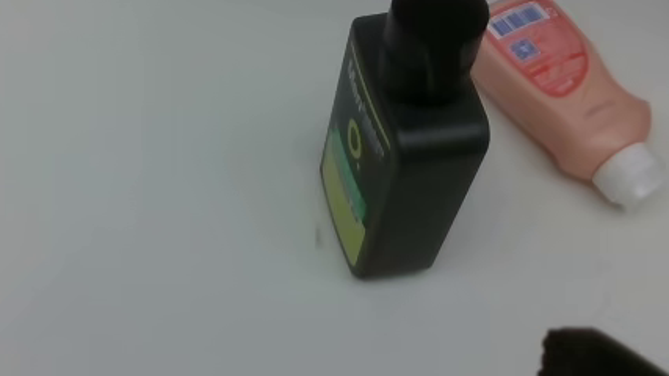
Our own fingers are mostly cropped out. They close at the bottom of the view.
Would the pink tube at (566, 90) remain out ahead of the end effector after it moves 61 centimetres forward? no
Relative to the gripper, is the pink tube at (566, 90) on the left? no
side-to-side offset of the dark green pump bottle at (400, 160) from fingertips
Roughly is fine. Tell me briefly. Close to 7 centimetres right.
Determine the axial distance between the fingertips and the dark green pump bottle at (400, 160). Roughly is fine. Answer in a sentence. That'd be 20 centimetres.
